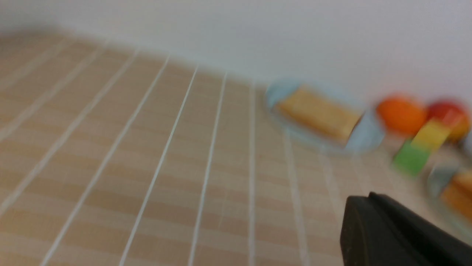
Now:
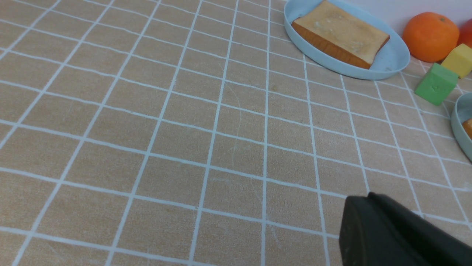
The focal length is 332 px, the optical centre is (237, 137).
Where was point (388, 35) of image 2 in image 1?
[361, 116]
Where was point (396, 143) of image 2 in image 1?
hidden
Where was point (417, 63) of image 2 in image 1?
[391, 140]
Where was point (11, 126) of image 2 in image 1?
[10, 194]
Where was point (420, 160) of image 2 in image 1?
hidden
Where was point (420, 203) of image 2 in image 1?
out of view
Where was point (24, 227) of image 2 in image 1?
out of view
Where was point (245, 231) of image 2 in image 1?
out of view
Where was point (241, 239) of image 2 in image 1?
out of view
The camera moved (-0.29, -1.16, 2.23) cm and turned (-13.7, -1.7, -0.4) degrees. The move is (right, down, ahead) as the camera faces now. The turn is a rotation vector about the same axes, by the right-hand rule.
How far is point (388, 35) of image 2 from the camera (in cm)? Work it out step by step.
Same point in image 1: (361, 116)
Lens distortion: small
Corrected for the turn = (361, 116) rotated by (13.7, 1.7, 0.4) degrees = (379, 34)
Disparity in x = 379 - 388 = -9 px, too small to triangulate
Depth ≈ 48.2 cm
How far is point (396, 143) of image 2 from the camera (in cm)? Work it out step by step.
Same point in image 1: hidden, so can't triangulate
Depth ≈ 34.1 cm
